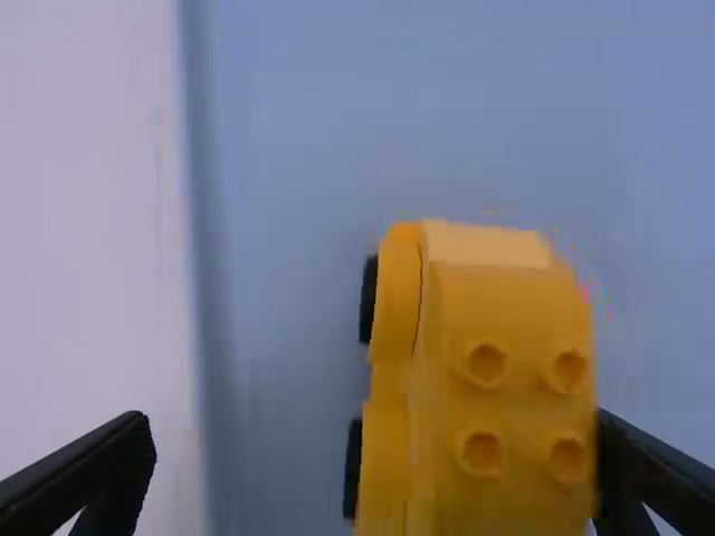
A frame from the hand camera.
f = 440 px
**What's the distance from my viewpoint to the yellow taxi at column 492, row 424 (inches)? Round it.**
3 in

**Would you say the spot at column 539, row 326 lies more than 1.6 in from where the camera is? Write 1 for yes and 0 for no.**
1

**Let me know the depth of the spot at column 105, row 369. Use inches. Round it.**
6 in

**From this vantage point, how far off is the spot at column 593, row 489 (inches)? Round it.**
3 in

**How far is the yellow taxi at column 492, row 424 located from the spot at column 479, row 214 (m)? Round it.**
0.10 m

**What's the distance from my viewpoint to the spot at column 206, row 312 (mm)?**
150 mm

